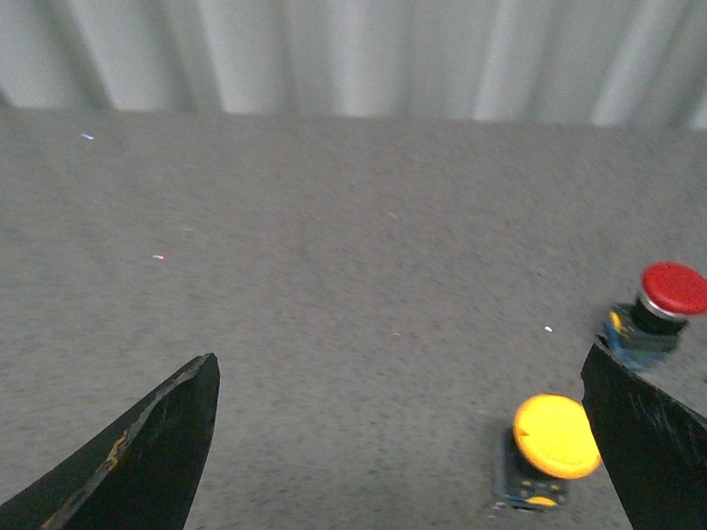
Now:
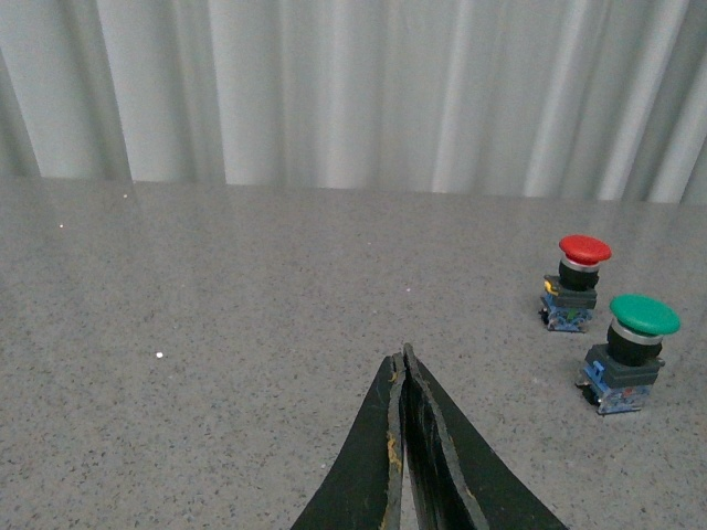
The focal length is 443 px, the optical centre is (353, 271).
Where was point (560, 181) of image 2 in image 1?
[642, 105]
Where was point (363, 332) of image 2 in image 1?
[380, 370]
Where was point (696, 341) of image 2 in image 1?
out of view
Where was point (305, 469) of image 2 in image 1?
out of view
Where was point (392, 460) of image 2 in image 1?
on the gripper
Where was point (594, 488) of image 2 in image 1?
out of view
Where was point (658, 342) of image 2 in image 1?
out of view
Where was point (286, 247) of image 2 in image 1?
[293, 223]
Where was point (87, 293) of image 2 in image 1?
[67, 302]
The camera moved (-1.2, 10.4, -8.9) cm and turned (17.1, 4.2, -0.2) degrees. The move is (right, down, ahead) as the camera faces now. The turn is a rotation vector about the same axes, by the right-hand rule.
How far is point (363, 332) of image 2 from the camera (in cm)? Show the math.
Match in image 1: (380, 370)
Lens distortion: small
Corrected for the turn = (380, 370) rotated by (-17.1, -4.2, 0.2) degrees = (348, 523)
Parallax in y = 523 - 332 = 191 px
Pixels from centre = 523 - 271 = 252 px
Depth = (focal length · move down - pixels from centre · move ahead) / parallax = (443 · 10.4 - 252 · (-8.9)) / 191 = (4607.2 - (-2242.8)) / 191 = 6850 / 191 = 35.9 cm
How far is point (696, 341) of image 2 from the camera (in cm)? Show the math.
Match in image 1: out of view, so can't triangulate
Estimated depth ≈ 36.1 cm
